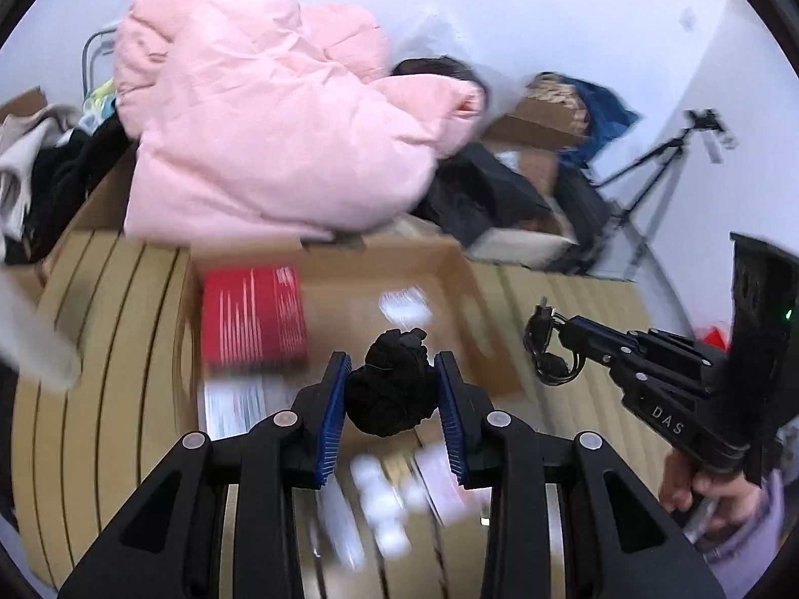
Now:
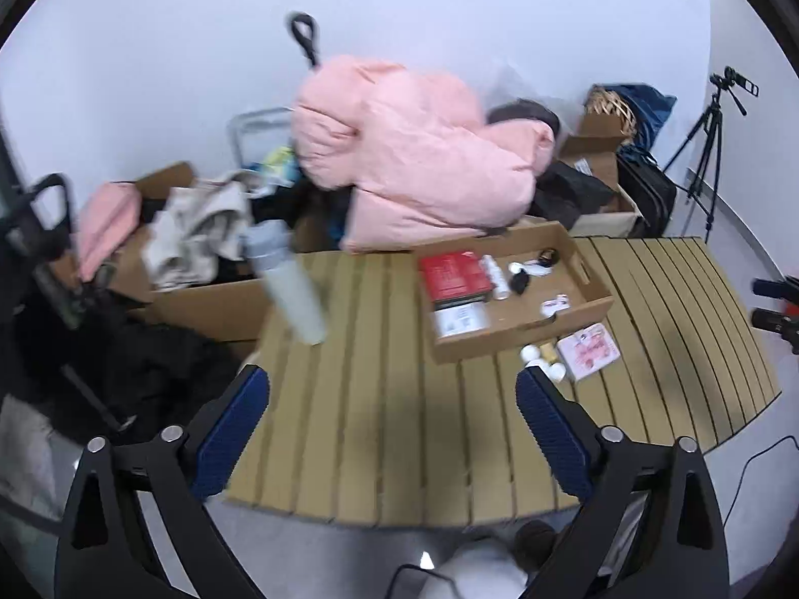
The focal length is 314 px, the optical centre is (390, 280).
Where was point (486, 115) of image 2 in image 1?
[393, 66]
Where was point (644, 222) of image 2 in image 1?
[576, 253]
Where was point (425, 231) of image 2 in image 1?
[223, 225]
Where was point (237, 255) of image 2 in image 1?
[19, 229]
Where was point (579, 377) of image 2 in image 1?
[446, 515]
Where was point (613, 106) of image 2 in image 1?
[564, 100]
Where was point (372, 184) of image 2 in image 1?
[155, 136]
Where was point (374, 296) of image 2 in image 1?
[140, 324]
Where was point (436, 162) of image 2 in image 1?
[260, 104]
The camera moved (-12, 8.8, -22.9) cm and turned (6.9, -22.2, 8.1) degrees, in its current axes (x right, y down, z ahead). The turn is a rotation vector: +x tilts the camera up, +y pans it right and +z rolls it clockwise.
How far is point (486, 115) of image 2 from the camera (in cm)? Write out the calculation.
In image 1: (393, 66)
Lens distortion: too large to triangulate
Depth by eye ≈ 83.6 cm
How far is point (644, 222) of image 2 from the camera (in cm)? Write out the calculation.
In image 1: (576, 253)
Lens distortion: too large to triangulate
Depth by eye ≈ 60.6 cm
